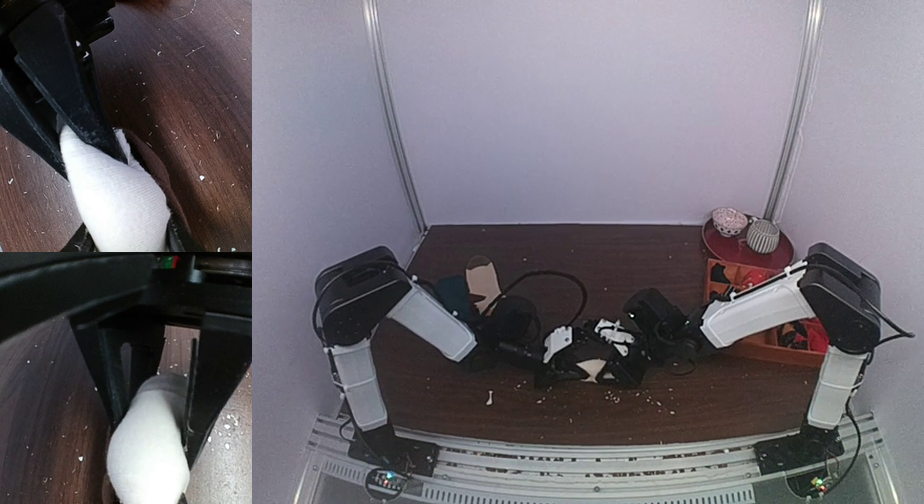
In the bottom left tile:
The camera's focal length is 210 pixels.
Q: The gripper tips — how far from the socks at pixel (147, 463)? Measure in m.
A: 0.032 meters
